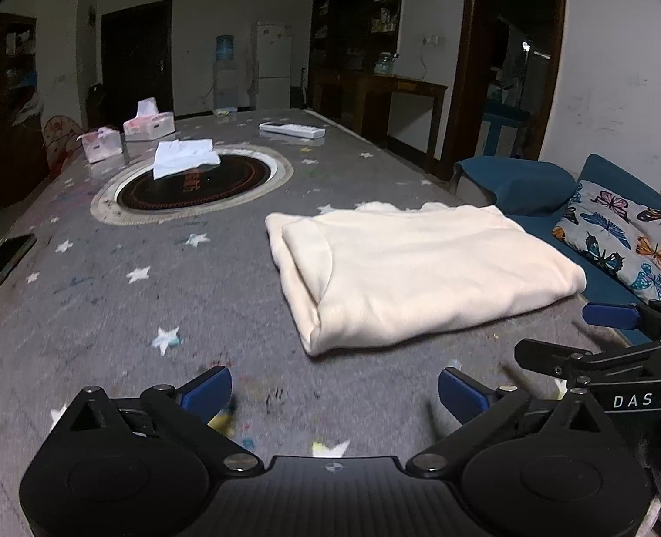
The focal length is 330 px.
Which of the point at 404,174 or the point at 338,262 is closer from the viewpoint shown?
the point at 338,262

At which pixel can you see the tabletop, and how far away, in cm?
[115,298], 22.2 cm

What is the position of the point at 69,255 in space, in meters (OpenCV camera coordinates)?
(-0.286, -0.021, 0.269)

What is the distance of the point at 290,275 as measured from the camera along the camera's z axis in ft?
0.798

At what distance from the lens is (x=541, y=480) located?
0.042 metres

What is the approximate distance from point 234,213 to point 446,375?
0.933 feet

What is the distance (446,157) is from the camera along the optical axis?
7.776ft

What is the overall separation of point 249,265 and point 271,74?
452.4 cm

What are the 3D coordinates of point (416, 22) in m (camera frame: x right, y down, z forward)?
(0.732, -2.170, 2.150)

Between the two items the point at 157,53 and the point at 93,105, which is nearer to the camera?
the point at 93,105

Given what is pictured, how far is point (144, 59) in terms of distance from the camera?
3265 mm

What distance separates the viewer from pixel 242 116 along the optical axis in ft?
2.782

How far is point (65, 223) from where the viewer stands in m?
0.330

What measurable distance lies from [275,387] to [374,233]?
0.155 metres

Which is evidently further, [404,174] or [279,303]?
[404,174]

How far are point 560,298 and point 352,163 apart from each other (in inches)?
14.59

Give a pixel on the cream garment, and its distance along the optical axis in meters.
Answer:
(420, 272), 0.226 meters

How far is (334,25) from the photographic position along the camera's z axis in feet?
11.412

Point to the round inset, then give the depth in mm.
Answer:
[189, 183], 430 mm

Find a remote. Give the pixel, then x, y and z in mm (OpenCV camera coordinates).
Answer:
[291, 129], at (-82, -294, 639)

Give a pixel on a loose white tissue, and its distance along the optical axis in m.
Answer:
[183, 158], 0.507 m

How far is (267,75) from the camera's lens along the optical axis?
3823 mm
